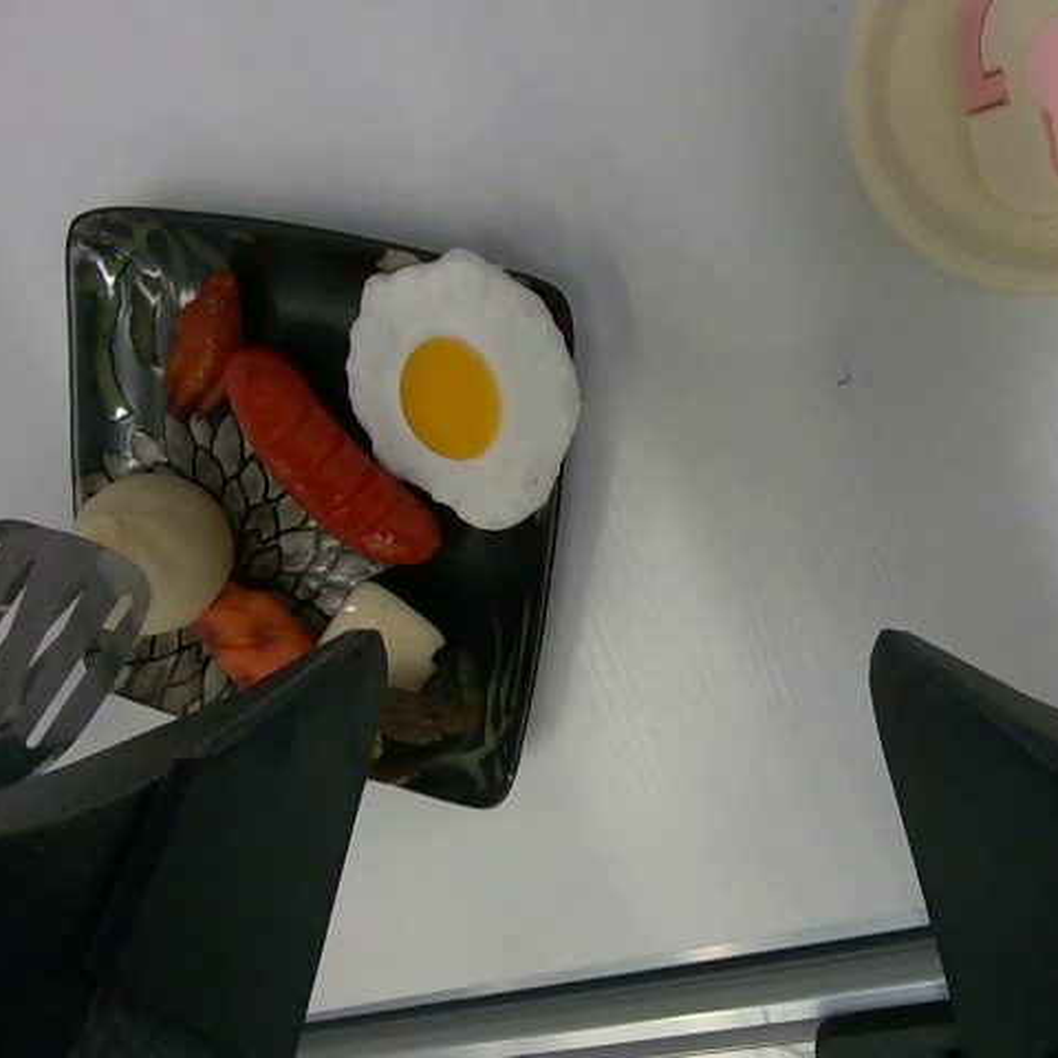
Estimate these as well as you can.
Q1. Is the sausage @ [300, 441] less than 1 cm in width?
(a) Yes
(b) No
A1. b

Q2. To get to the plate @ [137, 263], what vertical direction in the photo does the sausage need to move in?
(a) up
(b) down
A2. a

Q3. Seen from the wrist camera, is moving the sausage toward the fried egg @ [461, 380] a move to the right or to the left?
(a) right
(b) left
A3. a

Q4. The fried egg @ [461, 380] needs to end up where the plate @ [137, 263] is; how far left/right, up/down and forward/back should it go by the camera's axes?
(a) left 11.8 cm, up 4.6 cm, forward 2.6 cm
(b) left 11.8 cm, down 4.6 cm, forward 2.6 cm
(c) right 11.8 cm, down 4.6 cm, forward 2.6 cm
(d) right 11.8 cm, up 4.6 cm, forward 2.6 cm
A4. a

